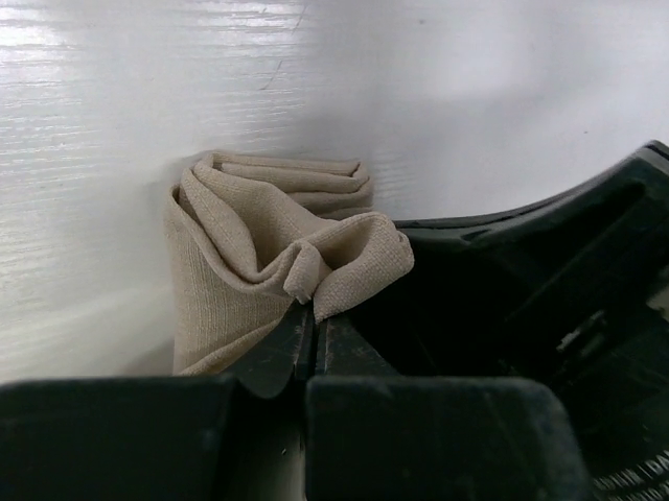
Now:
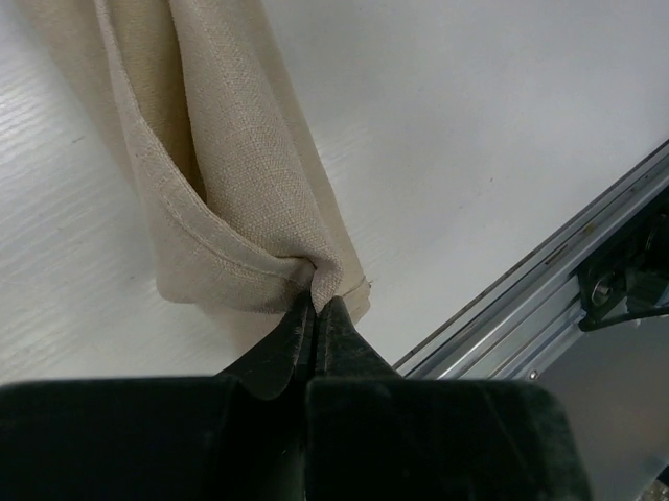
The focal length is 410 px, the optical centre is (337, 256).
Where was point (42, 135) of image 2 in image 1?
hidden
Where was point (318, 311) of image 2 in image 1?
on the gripper
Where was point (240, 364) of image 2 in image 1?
on the gripper
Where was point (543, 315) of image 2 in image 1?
out of view
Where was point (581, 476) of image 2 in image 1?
on the gripper
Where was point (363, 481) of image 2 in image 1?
on the gripper
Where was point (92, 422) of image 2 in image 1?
on the gripper
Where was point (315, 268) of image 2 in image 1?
moved
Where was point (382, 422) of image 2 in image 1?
on the gripper
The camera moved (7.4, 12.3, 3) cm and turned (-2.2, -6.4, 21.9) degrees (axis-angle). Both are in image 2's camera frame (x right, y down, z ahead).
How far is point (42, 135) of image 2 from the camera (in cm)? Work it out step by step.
In image 1: hidden, so can't triangulate
Depth by eye ≈ 15.7 cm
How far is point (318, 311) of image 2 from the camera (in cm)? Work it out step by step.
In image 1: it moves with the camera, so can't triangulate
Depth by eye ≈ 12.8 cm
